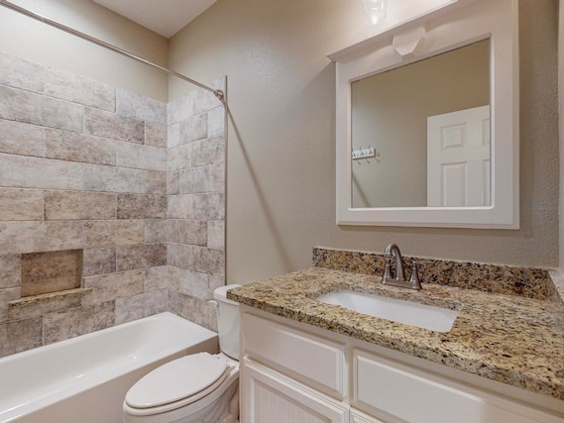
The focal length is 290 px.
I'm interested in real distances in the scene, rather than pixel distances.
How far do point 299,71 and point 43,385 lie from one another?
7.83 feet

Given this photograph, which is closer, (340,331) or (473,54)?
(340,331)

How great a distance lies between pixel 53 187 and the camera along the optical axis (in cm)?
188

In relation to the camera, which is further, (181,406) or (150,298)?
(150,298)

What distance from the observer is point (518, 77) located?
98 cm

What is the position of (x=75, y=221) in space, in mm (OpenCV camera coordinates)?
(-1409, 68, 1984)

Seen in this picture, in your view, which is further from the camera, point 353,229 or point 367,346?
point 353,229

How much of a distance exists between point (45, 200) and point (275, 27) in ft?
5.90

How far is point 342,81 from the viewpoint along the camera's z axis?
1399mm

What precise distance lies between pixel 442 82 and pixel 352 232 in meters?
0.74

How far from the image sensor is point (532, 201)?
0.96m

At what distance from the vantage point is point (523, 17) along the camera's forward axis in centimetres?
98

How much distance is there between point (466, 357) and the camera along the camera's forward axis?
577 mm

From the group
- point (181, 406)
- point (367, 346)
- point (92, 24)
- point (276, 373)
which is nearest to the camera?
point (367, 346)

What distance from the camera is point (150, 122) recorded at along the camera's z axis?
2.38 m

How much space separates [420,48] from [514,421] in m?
1.25

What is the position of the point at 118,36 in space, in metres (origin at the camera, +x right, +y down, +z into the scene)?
(-1.26, -1.35, 2.23)

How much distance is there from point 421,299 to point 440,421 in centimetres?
43

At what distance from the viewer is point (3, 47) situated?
171 cm

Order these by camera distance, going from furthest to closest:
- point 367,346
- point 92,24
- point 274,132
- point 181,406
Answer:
1. point 92,24
2. point 274,132
3. point 181,406
4. point 367,346

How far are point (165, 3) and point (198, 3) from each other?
243 mm

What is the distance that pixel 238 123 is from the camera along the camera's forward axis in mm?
1931

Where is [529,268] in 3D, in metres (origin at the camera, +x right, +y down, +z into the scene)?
(0.84, 0.19, 0.96)
